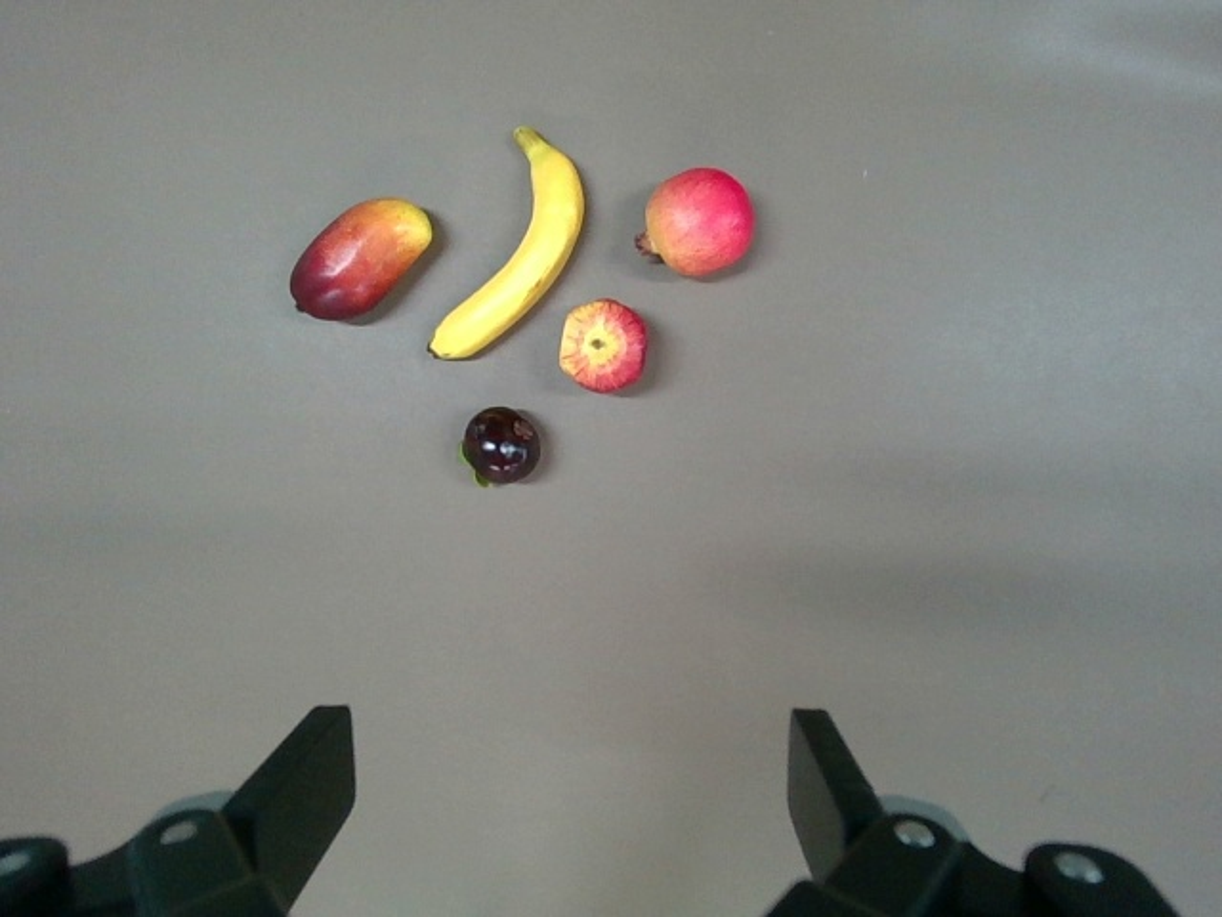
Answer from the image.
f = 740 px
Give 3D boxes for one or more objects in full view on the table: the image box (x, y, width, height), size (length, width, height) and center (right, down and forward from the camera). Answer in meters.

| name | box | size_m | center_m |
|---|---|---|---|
| yellow banana | [430, 126, 154, 233] | [0.184, 0.075, 0.039] | [-0.071, -0.155, 0.579] |
| red mango | [290, 199, 142, 122] | [0.118, 0.062, 0.051] | [-0.192, -0.155, 0.584] |

